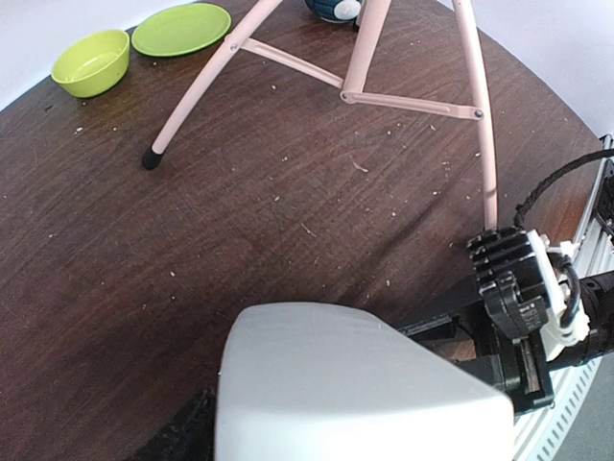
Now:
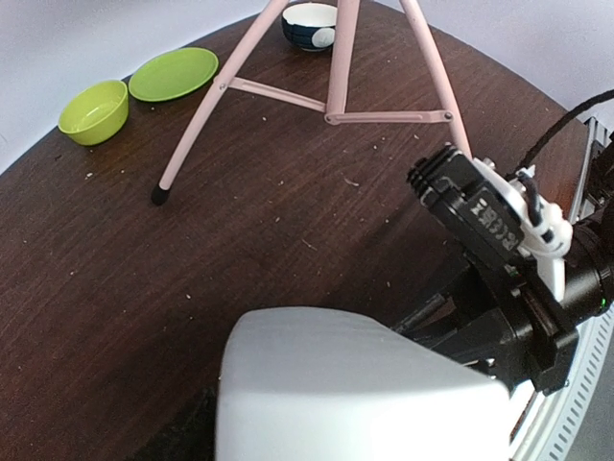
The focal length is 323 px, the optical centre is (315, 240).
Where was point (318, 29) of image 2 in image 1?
[342, 0]
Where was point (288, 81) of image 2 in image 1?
[303, 50]
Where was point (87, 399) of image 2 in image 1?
[58, 374]
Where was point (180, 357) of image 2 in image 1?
[159, 340]
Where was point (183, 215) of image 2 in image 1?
[175, 183]
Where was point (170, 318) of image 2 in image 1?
[150, 295]
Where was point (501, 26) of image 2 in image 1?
[530, 27]
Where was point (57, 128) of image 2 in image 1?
[50, 76]
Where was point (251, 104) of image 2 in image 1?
[261, 69]
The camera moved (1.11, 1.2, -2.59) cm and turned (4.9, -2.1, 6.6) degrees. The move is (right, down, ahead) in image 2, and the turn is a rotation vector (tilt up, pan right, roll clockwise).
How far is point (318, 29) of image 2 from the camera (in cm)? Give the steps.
In image 1: (342, 0)
Lens distortion: too large to triangulate
Estimated depth ~ 43.5 cm
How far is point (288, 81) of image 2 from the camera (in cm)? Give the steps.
In image 1: (303, 50)
Lens distortion: too large to triangulate
Estimated depth ~ 45.4 cm
